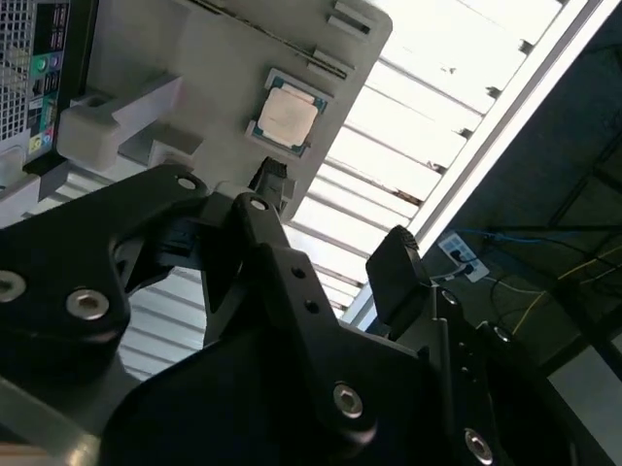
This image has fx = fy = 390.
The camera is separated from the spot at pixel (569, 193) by 125.5 centimetres.
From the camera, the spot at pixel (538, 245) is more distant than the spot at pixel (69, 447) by 126.8 centimetres.
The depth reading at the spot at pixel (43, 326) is 5.6 centimetres.
